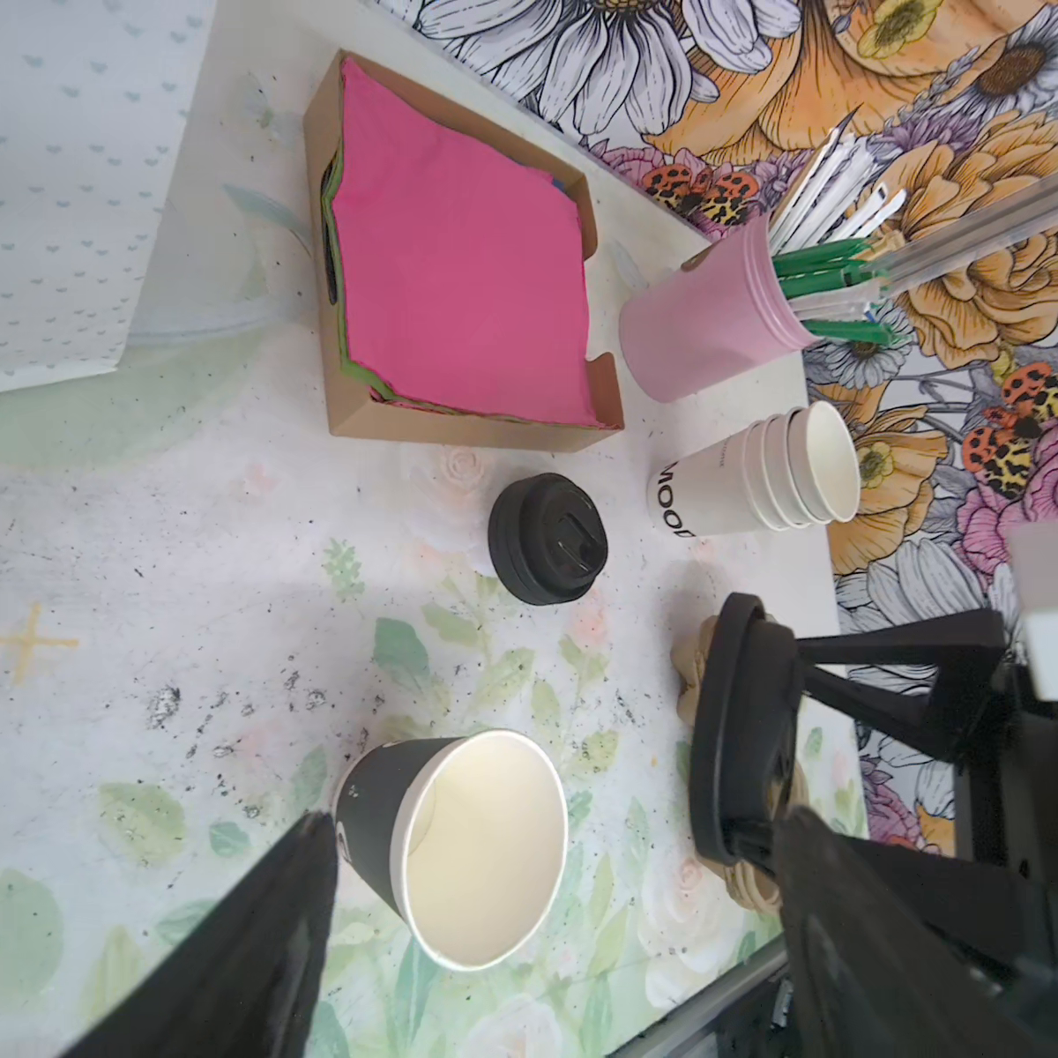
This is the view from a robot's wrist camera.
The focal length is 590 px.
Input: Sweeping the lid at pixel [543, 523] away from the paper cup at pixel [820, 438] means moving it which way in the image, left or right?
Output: left
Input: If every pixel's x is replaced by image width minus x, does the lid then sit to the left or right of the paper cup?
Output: right
